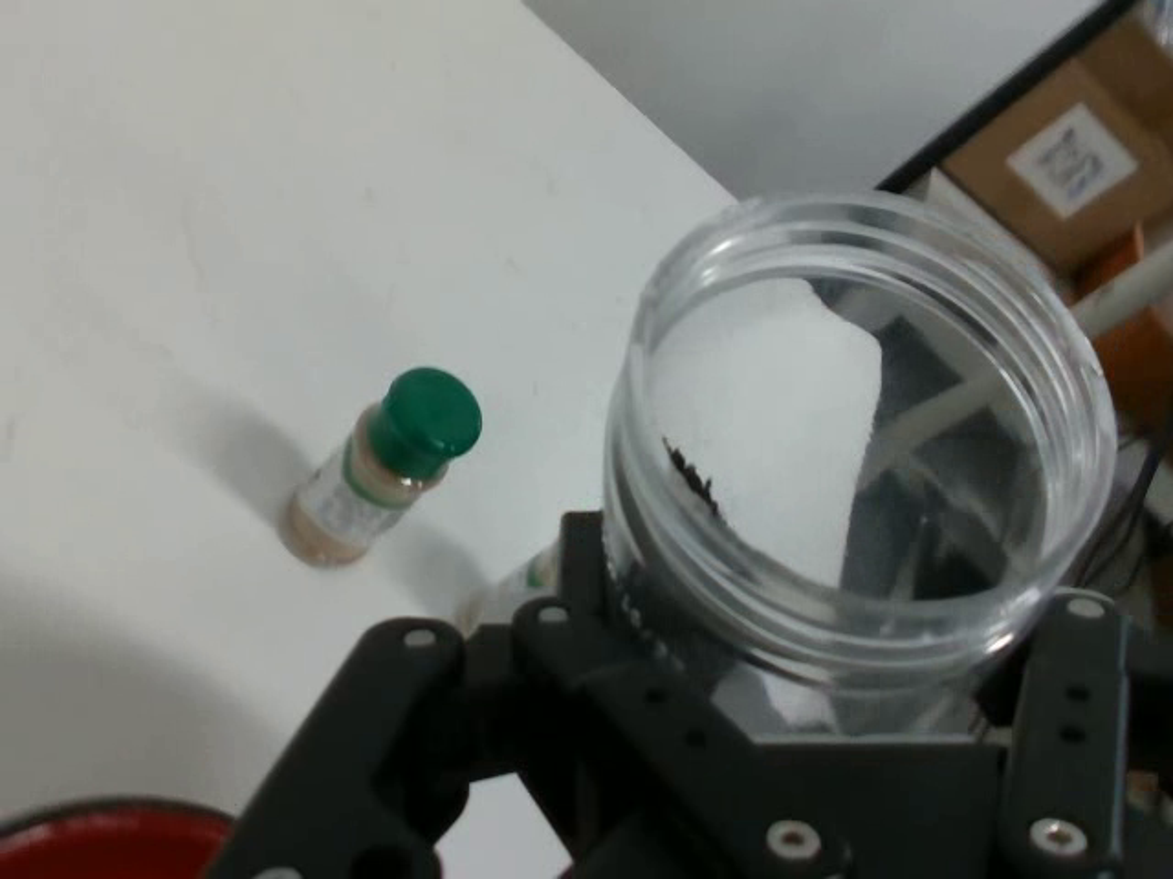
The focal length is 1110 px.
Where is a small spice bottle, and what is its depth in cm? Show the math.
Pixel: (393, 458)
Opposite edges: (347, 438), (413, 501)
Size in the image = sqrt((413 - 347)**2 + (501 - 438)**2) = 91 px
Physical size ~ 3.4 cm
Distance = focal length * physical size / size in the image = 1110 * 3.4 / 91 = 41.5 cm
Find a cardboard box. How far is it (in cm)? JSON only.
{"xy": [1069, 169], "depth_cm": 122.6}
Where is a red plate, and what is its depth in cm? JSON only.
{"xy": [112, 837], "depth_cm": 30.9}
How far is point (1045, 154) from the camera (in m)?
1.222
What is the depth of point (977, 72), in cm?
106.9
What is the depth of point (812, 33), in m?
1.084
